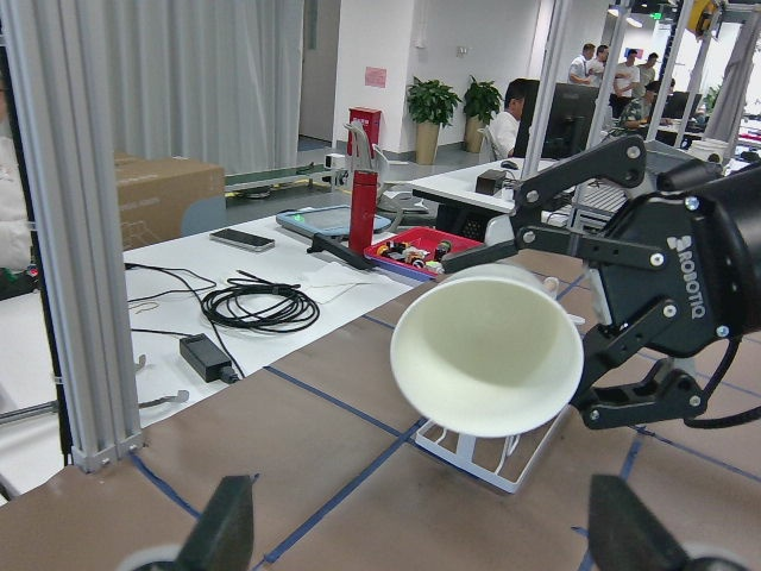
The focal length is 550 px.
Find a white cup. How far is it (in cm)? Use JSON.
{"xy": [488, 353], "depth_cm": 30.9}
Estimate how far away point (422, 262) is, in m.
1.369
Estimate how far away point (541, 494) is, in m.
0.623
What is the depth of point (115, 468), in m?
0.580
